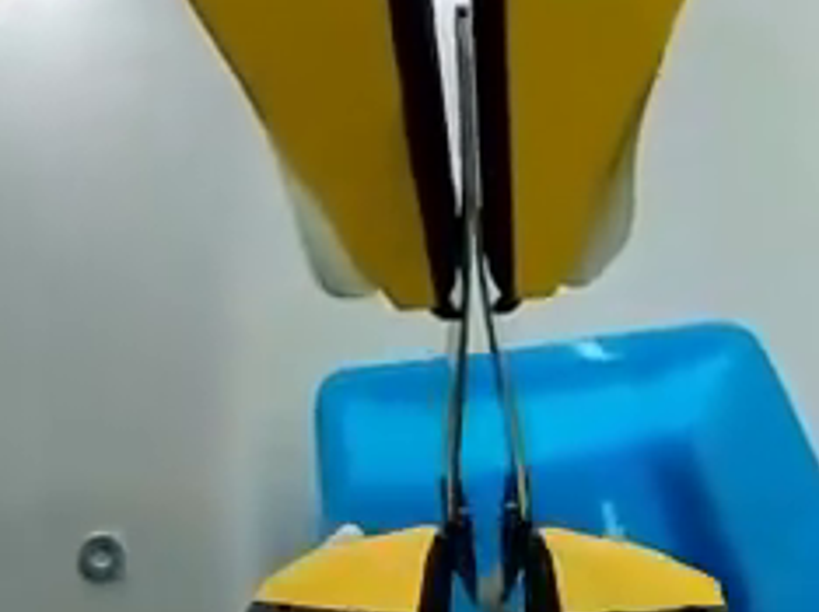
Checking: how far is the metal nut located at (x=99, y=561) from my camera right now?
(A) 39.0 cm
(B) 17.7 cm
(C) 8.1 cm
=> B
